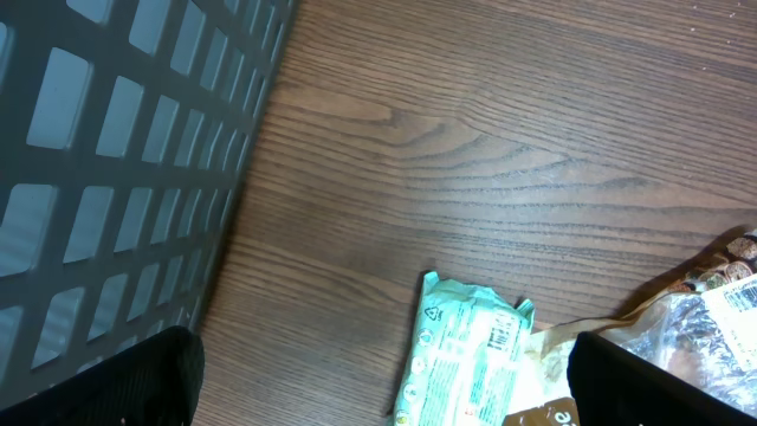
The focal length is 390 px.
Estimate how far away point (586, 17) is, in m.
0.270
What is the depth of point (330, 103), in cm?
28.4
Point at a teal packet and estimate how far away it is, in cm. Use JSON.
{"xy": [471, 333], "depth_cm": 25.7}
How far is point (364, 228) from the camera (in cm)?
28.4
